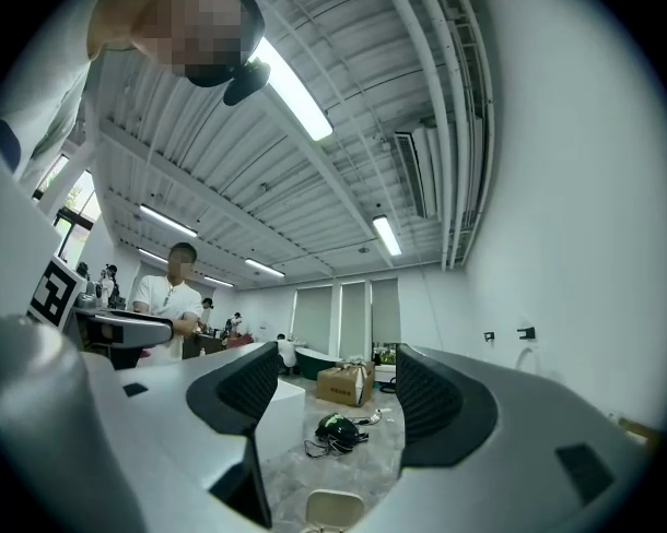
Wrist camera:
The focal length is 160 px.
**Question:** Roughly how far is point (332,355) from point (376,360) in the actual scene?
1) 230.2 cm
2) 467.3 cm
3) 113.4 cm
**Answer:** 3

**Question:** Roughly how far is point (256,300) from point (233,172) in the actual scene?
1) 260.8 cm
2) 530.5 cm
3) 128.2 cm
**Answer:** 2

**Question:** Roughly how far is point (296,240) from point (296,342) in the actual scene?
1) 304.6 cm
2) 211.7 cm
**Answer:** 1

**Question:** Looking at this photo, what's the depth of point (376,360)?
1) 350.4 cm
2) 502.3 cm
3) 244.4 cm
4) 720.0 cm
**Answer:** 1

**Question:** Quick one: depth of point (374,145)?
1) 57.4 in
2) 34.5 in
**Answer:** 1

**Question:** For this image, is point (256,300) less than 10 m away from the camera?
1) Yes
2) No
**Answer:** 1

